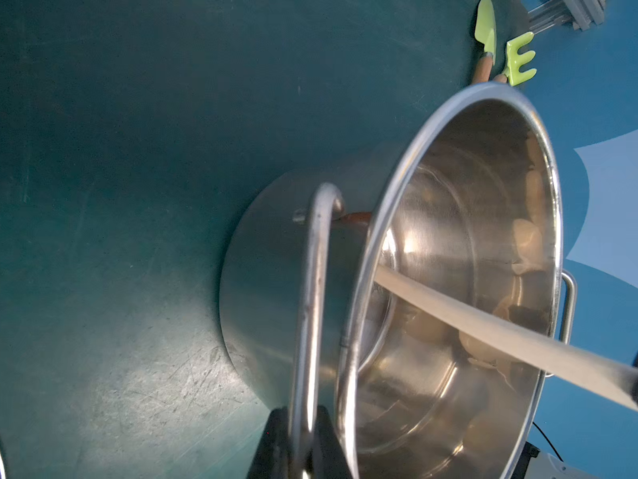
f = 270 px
Prompt: Tell me if the spot at (149,45) is nearer to the camera than 9 centimeters.
Response: No.

Prompt: Camera-to-spot at (245,33) range?
Response: Roughly 22.4 centimeters.

Prompt: Report the depth value at the spot at (94,328).
Response: Estimated at 17.6 centimeters.

Prompt: What's the depth to the spot at (387,215)?
Response: Looks like 9.9 centimeters.

Prompt: Is the spot at (176,352) set back farther from the camera than the spot at (18,153)?
Response: Yes.

Prompt: distance between the spot at (387,215) and the spot at (18,153)?
Response: Approximately 21.1 centimeters.

Prompt: Tell me the distance from the viewpoint to the spot at (186,215).
Response: Close to 20.6 centimeters.

